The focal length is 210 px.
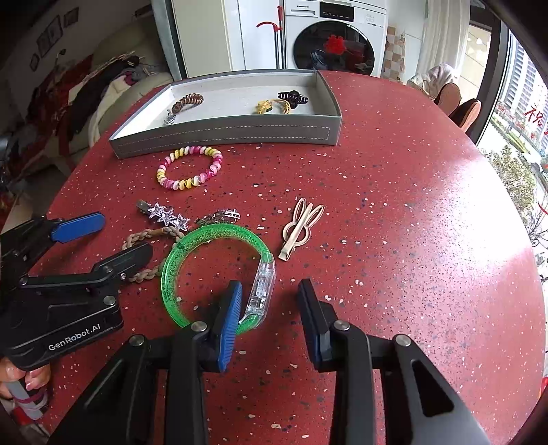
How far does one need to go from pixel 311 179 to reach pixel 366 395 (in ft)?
0.551

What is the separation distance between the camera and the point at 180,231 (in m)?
0.157

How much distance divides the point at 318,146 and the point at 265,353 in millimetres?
198

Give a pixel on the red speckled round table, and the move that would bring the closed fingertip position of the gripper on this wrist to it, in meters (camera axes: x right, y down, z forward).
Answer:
(411, 205), offset (0.130, -0.062, 0.031)

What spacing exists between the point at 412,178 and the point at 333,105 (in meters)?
0.122

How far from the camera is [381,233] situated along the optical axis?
0.484 ft

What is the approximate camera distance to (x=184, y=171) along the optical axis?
19.9 cm

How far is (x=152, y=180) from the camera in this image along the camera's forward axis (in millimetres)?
197

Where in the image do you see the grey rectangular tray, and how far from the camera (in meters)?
(226,132), 0.202 meters

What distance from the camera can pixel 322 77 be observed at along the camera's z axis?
0.847 ft

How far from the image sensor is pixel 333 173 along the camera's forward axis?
0.605ft

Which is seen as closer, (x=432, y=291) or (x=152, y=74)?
(x=432, y=291)

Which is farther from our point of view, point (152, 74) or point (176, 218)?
point (152, 74)

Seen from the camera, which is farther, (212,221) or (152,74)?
(152,74)

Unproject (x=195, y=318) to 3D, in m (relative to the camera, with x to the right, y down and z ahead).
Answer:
(-0.047, 0.055, 0.122)

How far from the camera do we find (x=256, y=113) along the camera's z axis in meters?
0.250

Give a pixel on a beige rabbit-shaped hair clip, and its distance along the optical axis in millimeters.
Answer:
(301, 228), 151 millimeters

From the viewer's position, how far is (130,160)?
22.8cm

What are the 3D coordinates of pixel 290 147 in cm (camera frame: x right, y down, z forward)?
(2.3, -9.0, 20.8)

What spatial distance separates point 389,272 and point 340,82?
0.411 m

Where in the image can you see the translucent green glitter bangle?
[219,274]

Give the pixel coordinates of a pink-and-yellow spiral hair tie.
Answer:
(190,168)
